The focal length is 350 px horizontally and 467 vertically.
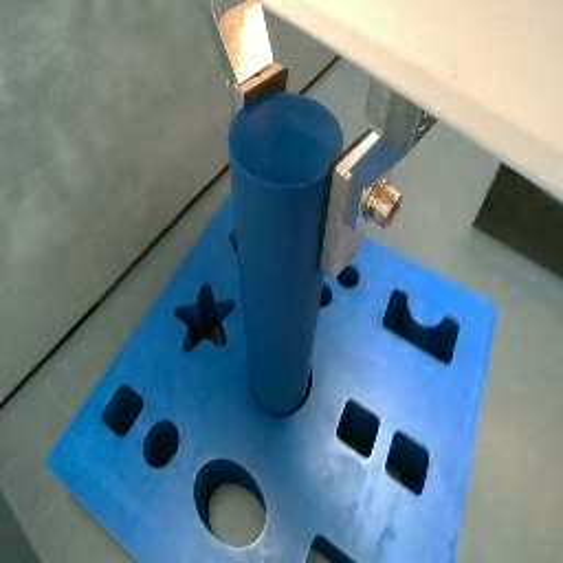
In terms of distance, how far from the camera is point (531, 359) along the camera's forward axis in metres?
0.291

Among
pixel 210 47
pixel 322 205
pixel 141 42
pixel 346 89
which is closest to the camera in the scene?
pixel 322 205

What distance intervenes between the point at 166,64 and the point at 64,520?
0.322 metres

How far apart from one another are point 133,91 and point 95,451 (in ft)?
0.842

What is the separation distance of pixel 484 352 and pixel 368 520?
123 millimetres

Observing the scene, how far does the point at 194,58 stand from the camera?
0.378 metres

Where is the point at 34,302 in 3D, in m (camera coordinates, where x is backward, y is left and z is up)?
(-0.292, 0.206, -0.012)

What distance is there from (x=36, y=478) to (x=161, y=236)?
0.191 meters

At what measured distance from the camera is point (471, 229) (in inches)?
14.12

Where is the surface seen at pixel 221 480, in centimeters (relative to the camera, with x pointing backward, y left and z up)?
(-24.0, 3.8, -10.3)

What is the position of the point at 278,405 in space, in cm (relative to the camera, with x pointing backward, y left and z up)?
(-21.1, -0.2, -5.6)

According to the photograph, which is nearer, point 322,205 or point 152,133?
point 322,205

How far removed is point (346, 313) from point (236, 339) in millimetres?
82

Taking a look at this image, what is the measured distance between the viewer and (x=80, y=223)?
12.31 inches

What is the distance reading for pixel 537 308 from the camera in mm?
313

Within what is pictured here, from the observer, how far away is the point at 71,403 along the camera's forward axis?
28.2cm

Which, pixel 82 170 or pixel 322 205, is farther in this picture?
pixel 82 170

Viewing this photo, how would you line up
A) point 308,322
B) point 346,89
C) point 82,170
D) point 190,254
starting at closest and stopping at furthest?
point 308,322 < point 190,254 < point 82,170 < point 346,89

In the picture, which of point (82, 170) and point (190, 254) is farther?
point (82, 170)

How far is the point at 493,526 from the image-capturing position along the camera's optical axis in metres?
0.235

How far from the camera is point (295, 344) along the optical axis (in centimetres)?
16.9

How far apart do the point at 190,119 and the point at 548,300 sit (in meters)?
0.382

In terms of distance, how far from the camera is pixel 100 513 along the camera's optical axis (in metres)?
0.198
